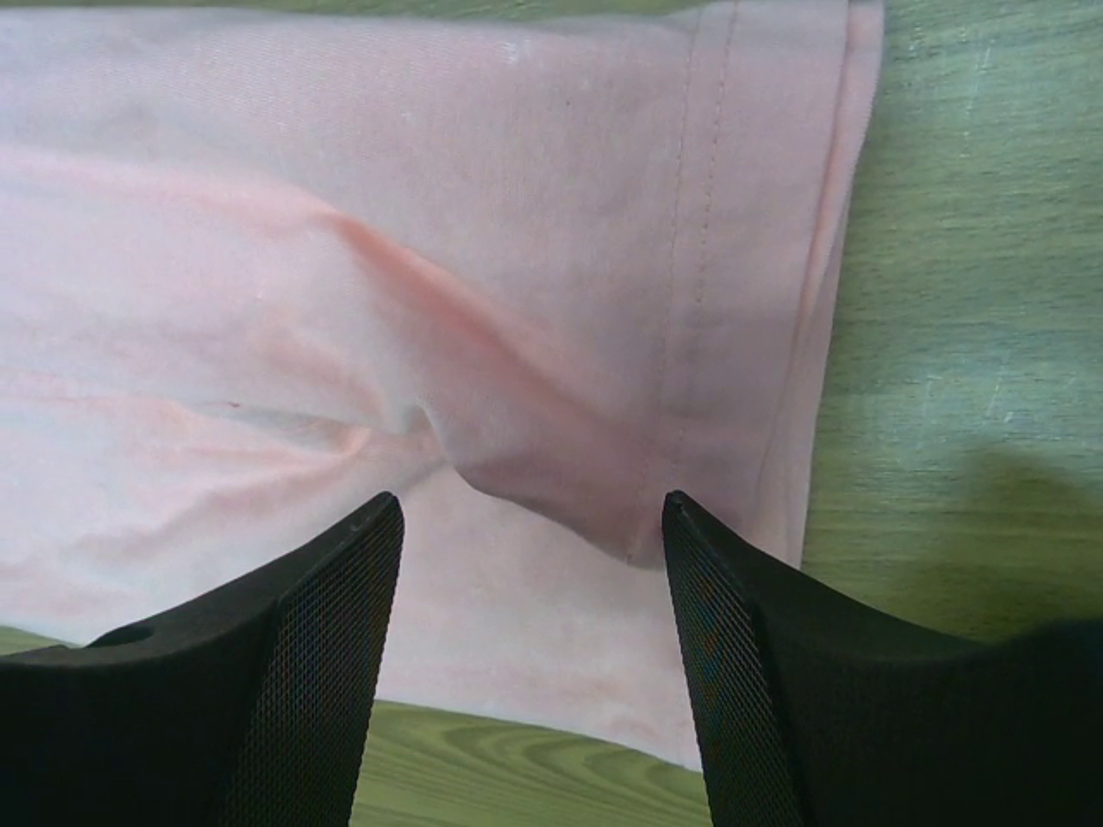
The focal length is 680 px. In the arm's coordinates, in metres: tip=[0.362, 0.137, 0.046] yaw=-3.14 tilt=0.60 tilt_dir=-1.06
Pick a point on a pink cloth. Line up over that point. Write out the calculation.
Pink cloth: pixel (504, 274)
Spot straight below the gripper: (550, 478)
Offset right in the image ~ -0.010 m
Offset up in the image ~ 0.048 m
Image right, in the arm's axes = (cos(yaw), sin(yaw)) = (cos(-3.14), sin(-3.14)) = (-1.000, -0.002)
Image up, in the arm's axes = (-sin(yaw), cos(yaw)) = (0.002, -1.000)
Move = offset right * image right + offset up * image up = -0.010 * (-1.000, -0.002) + 0.048 * (0.002, -1.000) = (0.010, -0.048) m
New position = tip + move = (0.362, 0.137) + (0.010, -0.048) = (0.372, 0.089) m
Length of the move = sqrt(0.010**2 + (-0.048)**2) = 0.049 m
Lined up to begin with (within 0.02 m)? 0.049 >= 0.02, so no
